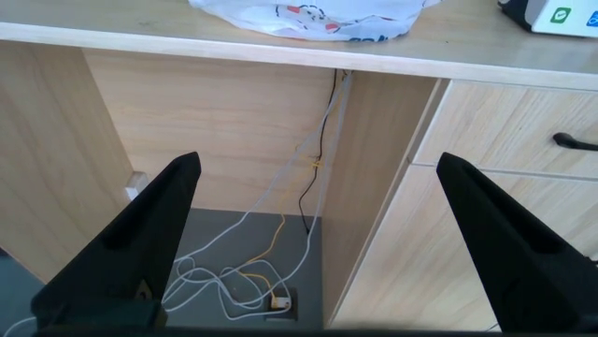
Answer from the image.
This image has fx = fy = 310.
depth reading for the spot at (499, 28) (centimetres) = 39
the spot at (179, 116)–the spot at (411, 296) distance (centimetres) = 85
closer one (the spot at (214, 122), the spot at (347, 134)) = spot at (347, 134)
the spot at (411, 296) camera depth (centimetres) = 71
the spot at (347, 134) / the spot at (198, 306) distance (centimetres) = 79
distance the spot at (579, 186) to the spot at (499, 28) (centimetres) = 23
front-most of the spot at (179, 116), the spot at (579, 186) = spot at (579, 186)
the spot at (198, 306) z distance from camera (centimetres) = 109
